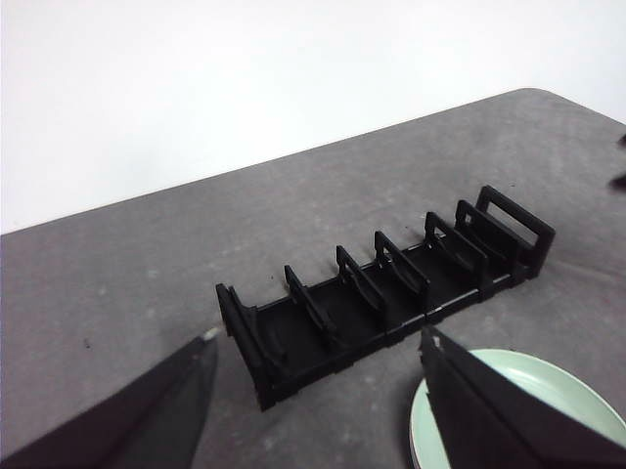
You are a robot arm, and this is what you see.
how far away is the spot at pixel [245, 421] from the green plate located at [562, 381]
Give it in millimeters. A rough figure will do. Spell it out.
Three hundred twenty-six millimetres

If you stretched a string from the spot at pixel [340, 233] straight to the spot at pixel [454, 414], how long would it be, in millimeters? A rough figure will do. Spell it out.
Five hundred seventy-seven millimetres

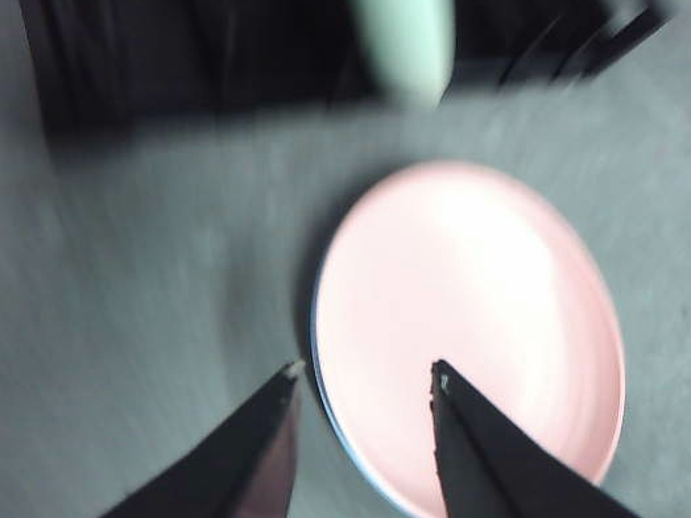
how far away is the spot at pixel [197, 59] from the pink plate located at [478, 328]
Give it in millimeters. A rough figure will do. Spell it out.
Two hundred thirty-four millimetres

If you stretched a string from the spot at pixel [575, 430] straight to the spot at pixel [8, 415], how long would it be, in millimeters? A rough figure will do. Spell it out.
Three hundred three millimetres

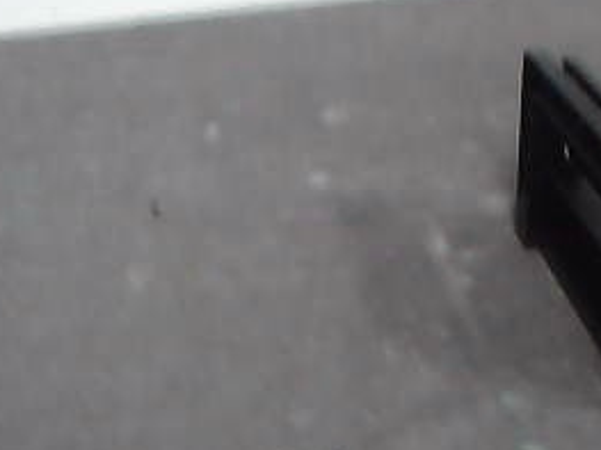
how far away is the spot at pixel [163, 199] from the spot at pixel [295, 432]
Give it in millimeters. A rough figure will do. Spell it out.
One hundred seventy-eight millimetres

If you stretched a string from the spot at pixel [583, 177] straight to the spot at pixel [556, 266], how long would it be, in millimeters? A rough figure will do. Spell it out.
Forty-four millimetres

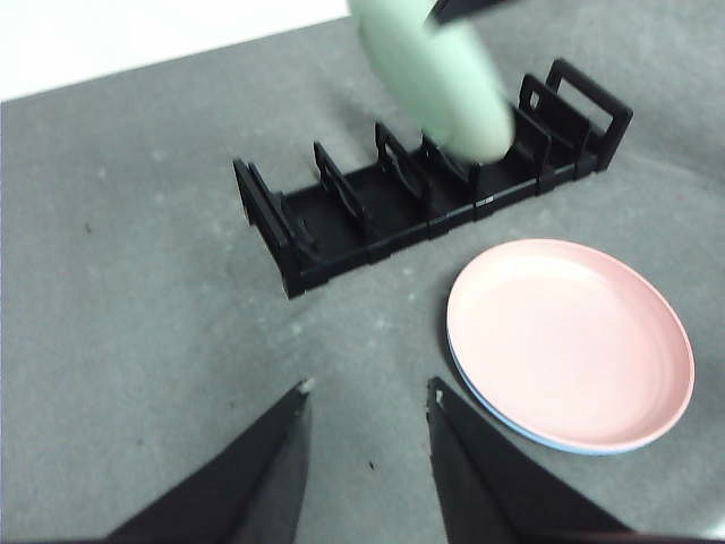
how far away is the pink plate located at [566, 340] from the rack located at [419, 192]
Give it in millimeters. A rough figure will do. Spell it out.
One hundred ninety-eight millimetres

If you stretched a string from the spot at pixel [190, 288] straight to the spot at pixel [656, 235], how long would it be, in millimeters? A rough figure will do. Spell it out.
Four hundred seventy-eight millimetres

